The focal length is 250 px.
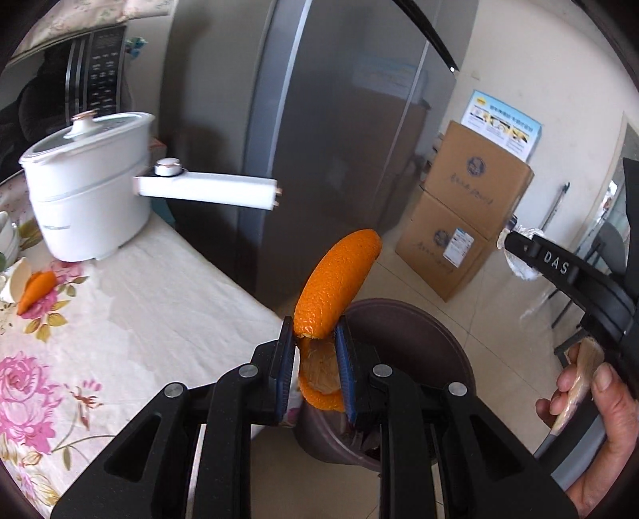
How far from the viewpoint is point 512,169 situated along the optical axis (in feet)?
1.761

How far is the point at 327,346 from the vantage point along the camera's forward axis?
108 millimetres

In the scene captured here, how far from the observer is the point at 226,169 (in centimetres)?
40.6

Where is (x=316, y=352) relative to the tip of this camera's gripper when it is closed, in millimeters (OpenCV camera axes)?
(1, 5, -25)

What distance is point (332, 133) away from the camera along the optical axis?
383mm

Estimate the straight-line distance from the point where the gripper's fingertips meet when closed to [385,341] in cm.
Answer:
32.8

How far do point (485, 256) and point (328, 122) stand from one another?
0.796m

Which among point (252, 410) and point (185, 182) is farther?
point (185, 182)

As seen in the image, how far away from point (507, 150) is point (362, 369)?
2.769 feet

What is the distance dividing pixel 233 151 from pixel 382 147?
1.207ft

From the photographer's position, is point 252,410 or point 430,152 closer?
point 252,410

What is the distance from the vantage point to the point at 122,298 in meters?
0.233

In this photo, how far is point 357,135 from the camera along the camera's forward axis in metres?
0.440

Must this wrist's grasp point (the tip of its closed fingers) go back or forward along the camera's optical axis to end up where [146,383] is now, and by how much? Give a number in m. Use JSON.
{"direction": "forward", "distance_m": 0.045}

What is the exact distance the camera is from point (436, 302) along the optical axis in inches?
33.01

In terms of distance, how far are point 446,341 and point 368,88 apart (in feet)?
1.540

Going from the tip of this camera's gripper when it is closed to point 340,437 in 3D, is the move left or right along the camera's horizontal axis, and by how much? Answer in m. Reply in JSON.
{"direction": "right", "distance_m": 0.027}

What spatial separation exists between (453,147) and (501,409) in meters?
0.908

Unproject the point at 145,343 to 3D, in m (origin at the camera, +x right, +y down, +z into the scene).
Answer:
(-0.178, 0.083, 0.206)

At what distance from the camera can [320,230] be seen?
1.861 feet

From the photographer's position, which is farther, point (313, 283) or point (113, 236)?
point (113, 236)

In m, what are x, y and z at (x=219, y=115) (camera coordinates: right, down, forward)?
(-0.172, -0.270, 0.364)

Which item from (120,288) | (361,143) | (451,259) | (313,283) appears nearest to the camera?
(313,283)

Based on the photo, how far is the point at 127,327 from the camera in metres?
0.210

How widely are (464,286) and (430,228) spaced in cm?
28.1

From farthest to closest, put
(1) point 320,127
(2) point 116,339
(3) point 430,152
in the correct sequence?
(3) point 430,152, (1) point 320,127, (2) point 116,339

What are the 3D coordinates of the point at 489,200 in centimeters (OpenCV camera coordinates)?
(57.2, -20.8, 63.7)
